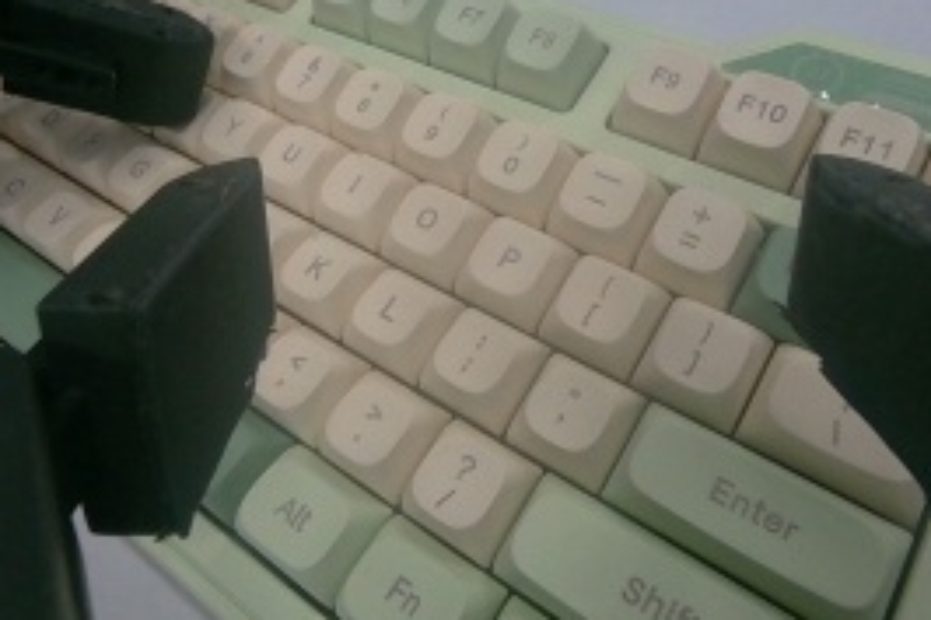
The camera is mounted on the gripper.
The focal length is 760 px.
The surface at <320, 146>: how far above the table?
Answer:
0.03 m.
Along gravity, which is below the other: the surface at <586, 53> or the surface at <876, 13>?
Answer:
The surface at <876, 13>.
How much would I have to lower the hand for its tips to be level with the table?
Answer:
0.05 m.
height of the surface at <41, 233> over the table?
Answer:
0.03 m.
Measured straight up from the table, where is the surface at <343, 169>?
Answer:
0.03 m.
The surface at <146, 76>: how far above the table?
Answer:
0.04 m.
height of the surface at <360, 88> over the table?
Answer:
0.03 m.
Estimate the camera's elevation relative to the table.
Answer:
0.15 m.
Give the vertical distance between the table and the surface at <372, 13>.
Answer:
0.04 m.
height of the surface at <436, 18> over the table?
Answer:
0.04 m.
